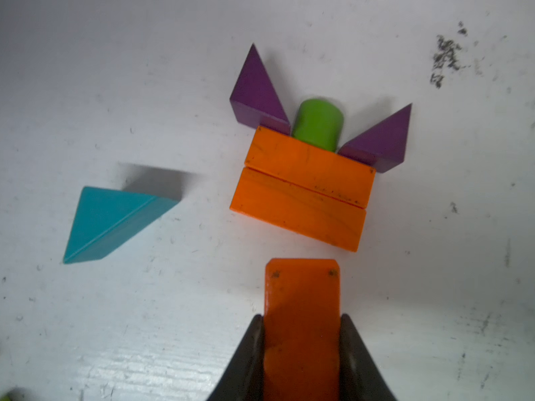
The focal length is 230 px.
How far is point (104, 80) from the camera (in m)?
0.16
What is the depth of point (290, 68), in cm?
18.1
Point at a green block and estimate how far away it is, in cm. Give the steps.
Location: (317, 122)
Edge pixels: (312, 145), (327, 99)
Size in the image = √((327 − 312)² + (145 − 99)²) = 48 px
Physical size ≈ 3.3 cm
Distance = focal length × physical size / size in the image = 230 × 3.3 / 48 = 15.8 cm
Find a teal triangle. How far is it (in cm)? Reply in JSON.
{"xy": [110, 222], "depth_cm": 12.4}
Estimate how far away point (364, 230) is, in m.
0.17
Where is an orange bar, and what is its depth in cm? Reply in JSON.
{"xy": [301, 295], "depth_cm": 8.5}
